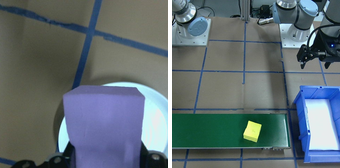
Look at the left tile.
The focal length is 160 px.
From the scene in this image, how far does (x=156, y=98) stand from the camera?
241 mm

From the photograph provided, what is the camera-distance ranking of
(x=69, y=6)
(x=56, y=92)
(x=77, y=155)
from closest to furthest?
(x=77, y=155) < (x=69, y=6) < (x=56, y=92)

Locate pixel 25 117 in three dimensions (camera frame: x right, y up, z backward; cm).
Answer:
(-9.4, -5.4, -26.3)

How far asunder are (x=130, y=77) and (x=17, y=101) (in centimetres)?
17.9

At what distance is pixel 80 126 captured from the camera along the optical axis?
0.392 feet

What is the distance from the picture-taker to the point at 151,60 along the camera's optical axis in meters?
0.240

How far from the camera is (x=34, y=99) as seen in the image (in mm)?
257

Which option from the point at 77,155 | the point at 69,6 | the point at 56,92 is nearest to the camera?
the point at 77,155

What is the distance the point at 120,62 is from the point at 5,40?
173 millimetres

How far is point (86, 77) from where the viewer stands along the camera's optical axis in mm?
248

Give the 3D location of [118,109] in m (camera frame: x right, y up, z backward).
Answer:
(0.024, -0.018, -0.112)

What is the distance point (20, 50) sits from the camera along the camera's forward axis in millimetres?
246

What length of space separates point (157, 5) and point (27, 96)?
0.235 m

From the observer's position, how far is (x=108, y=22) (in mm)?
233

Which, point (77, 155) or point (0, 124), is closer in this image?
point (77, 155)

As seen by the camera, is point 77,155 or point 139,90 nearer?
point 77,155

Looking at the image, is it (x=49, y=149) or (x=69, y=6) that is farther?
(x=49, y=149)

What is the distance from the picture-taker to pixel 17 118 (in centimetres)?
26.4

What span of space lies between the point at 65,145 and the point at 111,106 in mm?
165

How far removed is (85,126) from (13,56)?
0.597 ft

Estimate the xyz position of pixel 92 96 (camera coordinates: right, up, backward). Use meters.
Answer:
(0.006, -0.009, -0.114)

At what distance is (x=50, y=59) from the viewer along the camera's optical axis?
24.6cm

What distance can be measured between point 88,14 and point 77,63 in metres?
0.073
